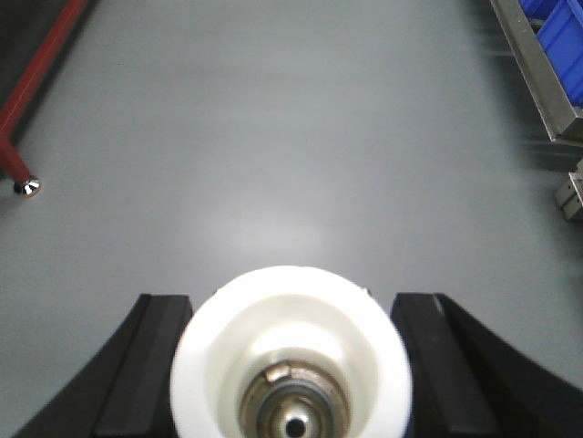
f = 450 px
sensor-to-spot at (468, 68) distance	189 centimeters
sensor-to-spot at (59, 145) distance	156 centimeters
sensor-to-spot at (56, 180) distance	147 centimeters
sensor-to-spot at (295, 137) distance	161 centimeters
